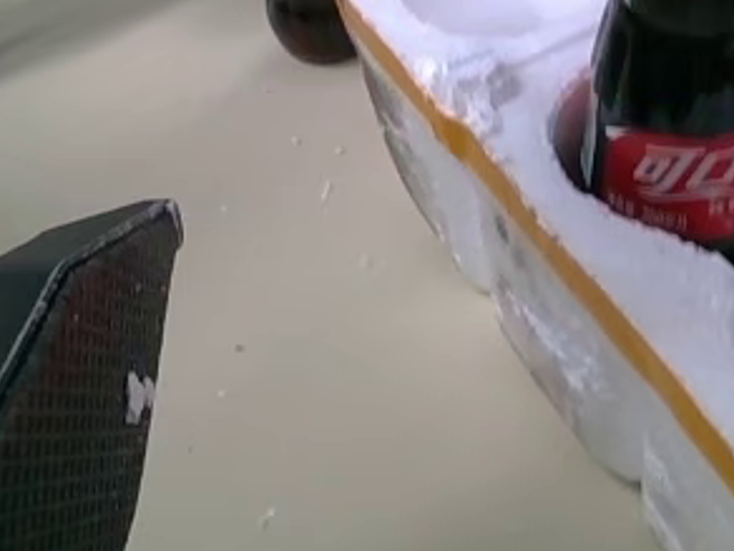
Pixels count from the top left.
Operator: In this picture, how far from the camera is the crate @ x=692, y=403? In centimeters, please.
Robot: 19.4 cm.
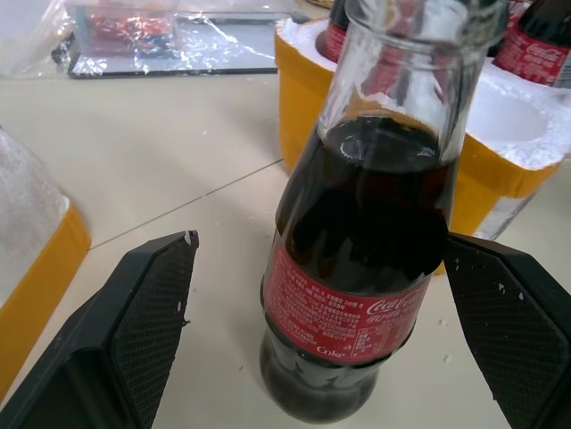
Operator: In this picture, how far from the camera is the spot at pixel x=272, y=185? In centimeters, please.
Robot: 26.8 cm.
